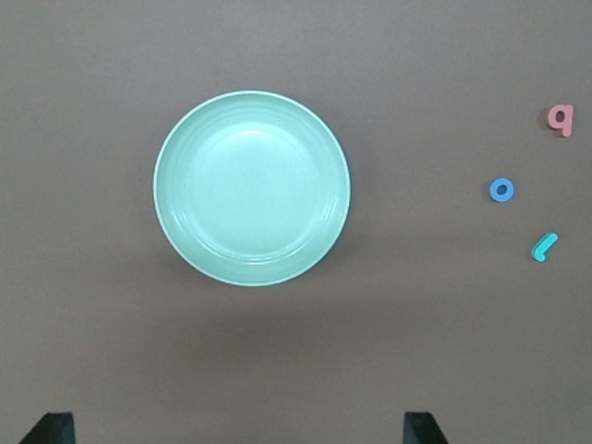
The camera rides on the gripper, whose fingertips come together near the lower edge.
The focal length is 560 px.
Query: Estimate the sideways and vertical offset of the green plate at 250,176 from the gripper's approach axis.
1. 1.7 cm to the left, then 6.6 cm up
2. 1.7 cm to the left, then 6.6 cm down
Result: 1
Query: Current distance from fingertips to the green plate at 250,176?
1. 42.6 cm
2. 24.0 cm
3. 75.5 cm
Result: 1
